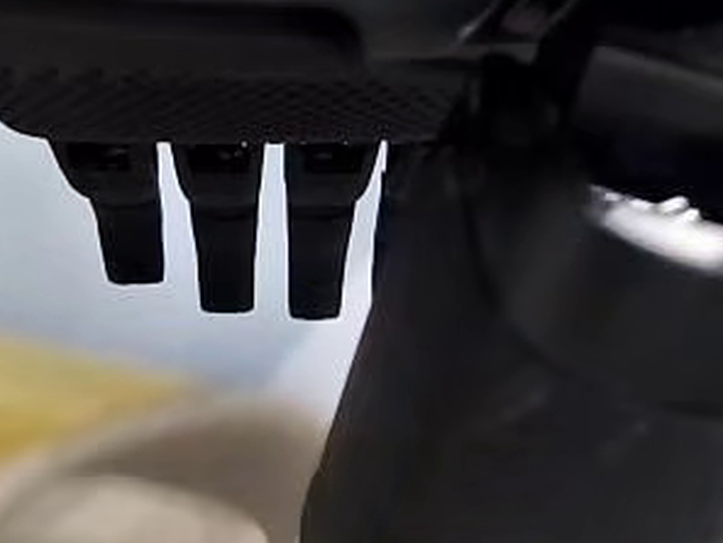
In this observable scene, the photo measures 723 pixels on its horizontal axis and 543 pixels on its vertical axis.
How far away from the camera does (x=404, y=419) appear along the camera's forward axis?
0.063m

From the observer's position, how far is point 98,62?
0.061 metres

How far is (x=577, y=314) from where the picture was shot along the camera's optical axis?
0.053 metres

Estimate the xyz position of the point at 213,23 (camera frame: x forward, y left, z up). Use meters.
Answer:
(0.054, 0.011, 0.018)

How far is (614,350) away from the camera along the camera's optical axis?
54 millimetres

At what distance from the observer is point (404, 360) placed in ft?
0.204

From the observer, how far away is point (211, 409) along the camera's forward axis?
160 millimetres

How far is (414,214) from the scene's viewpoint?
0.062 m

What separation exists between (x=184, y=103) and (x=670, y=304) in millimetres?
47

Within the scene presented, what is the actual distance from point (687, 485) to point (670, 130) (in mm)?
27

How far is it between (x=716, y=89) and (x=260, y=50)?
0.107 feet

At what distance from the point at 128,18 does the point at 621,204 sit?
0.037 m

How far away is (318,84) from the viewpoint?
65mm

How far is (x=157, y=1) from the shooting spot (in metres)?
0.052

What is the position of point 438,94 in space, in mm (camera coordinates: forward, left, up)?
(66, -6, 15)

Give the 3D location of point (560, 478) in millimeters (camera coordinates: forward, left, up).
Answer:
(59, -15, -16)
